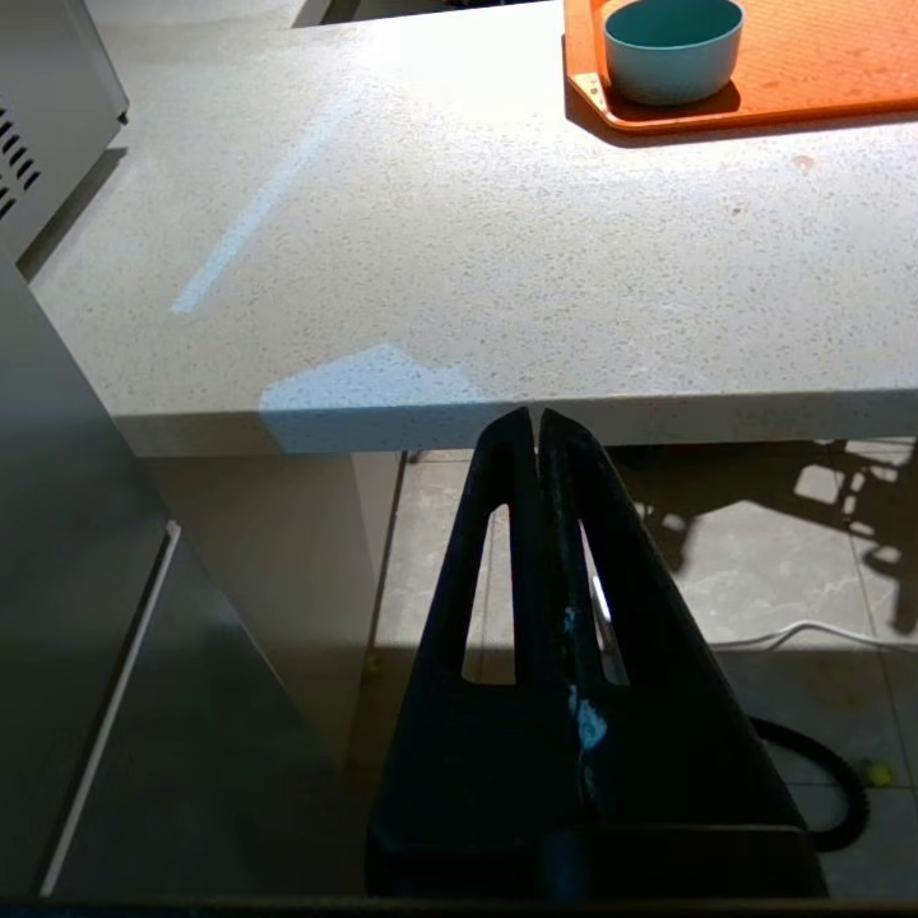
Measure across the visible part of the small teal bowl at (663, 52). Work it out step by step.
Physical span: about 9.9 cm
Endpoints: (606, 52), (736, 52)
Span in the image = 736 - 606 = 130 px
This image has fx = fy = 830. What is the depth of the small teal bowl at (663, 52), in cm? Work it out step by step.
Distance = focal length * physical span / span in the image = 830 * 9.9 / 130 = 63.2 cm
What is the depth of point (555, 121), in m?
0.678
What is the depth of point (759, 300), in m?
0.501
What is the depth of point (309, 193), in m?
0.651
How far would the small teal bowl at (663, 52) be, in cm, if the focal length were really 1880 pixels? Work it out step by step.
Distance = focal length * physical span / span in the image = 1880 * 9.9 / 130 = 143.2 cm
